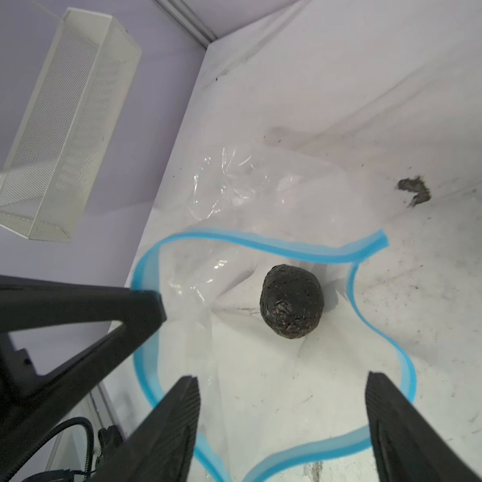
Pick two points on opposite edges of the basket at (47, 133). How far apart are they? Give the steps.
True size ≈ 14.8 cm
Opposite edges: (26, 110), (108, 142)
Apparent size = √((108 − 26)² + (142 − 110)²) = 88 px
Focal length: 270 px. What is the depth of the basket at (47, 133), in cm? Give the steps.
Distance = focal length × true size / apparent size = 270 × 14.8 / 88 = 45.4 cm
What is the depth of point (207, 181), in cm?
46.7
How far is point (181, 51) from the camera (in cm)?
61.3
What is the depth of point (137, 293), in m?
0.115
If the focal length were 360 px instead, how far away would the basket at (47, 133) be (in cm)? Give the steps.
Distance = focal length × true size / apparent size = 360 × 14.8 / 88 = 60.5 cm
